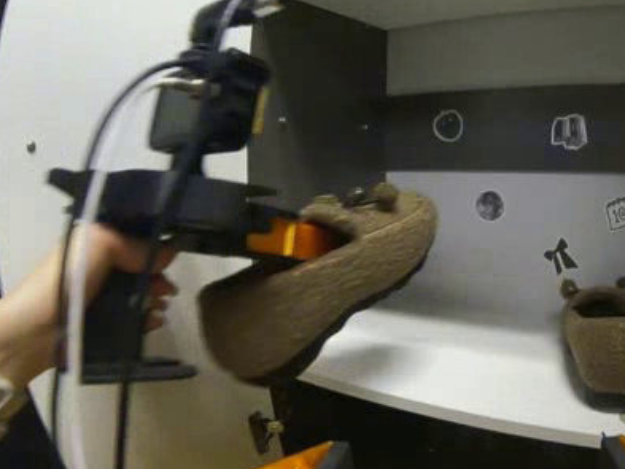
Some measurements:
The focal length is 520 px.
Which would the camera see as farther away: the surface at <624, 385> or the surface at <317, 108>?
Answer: The surface at <317, 108>.
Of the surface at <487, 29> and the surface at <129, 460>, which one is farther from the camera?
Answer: The surface at <487, 29>.
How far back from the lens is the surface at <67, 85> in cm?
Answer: Approximately 37.3 cm.
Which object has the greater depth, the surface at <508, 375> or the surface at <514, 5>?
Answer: The surface at <514, 5>.
